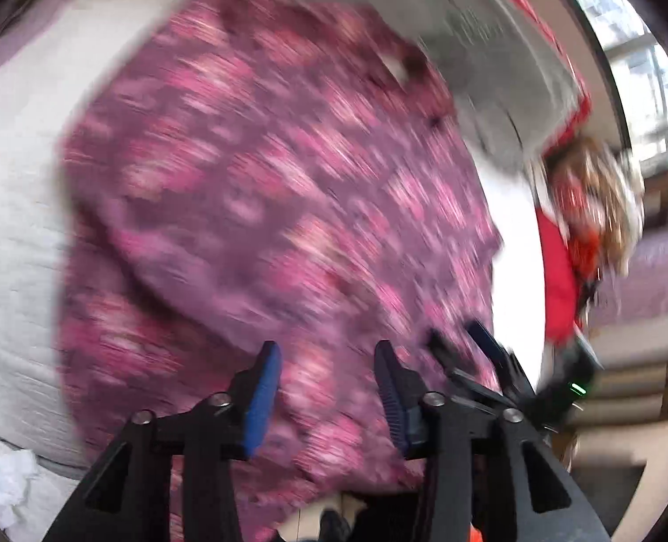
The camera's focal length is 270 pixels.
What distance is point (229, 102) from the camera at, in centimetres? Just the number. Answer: 18.7
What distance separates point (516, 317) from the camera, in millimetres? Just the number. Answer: 382
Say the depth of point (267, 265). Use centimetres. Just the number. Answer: 17.7
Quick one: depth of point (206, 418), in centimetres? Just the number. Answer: 6.4
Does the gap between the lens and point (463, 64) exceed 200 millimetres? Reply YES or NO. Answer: YES.
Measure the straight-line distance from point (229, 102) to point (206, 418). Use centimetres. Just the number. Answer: 23.0
